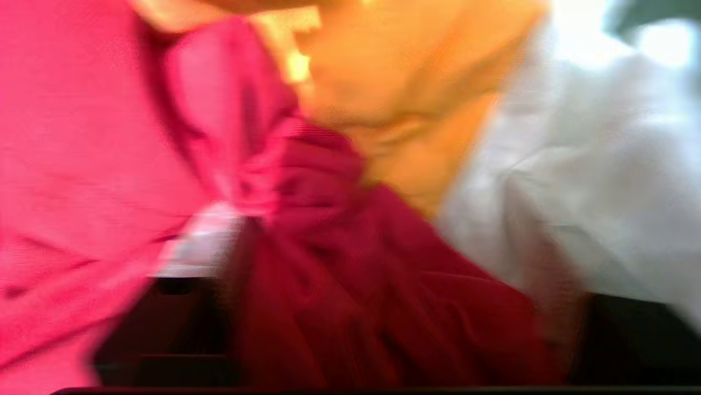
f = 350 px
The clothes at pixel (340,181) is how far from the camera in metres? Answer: 0.103 m
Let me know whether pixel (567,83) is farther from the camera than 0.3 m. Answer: no
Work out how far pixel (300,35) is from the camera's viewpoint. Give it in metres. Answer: 0.107 m
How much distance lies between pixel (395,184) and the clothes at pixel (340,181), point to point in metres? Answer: 0.017 m
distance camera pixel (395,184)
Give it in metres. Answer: 0.106 m
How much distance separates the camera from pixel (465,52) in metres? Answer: 0.104 m
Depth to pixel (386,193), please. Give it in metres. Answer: 0.105 m
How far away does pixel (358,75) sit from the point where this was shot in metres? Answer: 0.103 m
